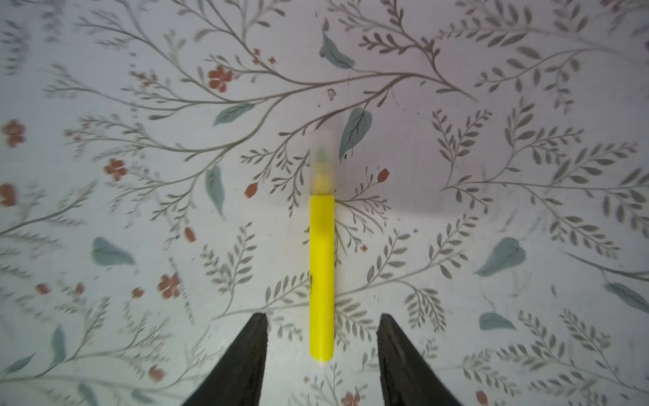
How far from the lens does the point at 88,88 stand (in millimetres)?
148

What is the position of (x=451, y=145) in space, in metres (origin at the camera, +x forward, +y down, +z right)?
(0.139, -0.030, 0.079)

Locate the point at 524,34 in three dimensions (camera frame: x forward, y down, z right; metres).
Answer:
(0.133, -0.090, 0.119)

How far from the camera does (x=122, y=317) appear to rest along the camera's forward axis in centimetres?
15.7

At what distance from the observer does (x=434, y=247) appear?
0.143 meters

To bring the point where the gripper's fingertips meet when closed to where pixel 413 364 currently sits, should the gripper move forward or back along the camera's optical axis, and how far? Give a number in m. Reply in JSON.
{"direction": "back", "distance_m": 0.028}

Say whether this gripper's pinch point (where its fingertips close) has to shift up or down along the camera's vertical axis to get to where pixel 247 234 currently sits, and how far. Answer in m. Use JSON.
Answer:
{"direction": "up", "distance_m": 0.028}

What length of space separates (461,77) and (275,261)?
157mm

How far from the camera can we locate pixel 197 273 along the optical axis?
15.2 centimetres

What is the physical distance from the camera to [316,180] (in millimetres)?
144

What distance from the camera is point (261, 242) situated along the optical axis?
0.487ft

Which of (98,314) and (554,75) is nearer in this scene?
(554,75)

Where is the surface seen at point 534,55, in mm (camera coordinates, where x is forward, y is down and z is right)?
(133, -78, 125)

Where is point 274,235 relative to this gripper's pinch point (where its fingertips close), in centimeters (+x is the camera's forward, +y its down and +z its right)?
(5.3, -2.7, -3.0)

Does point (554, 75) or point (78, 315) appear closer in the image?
point (554, 75)

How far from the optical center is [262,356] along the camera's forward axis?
88 mm

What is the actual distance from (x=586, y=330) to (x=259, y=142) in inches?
9.16

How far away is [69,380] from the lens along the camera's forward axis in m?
0.162

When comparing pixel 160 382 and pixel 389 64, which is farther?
pixel 160 382

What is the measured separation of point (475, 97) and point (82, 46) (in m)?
0.250

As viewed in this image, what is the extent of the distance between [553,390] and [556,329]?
0.125 ft

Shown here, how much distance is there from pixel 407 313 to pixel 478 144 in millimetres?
109

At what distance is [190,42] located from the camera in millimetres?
143

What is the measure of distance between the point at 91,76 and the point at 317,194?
0.539 feet

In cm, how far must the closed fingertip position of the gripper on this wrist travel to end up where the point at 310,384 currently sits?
9.0
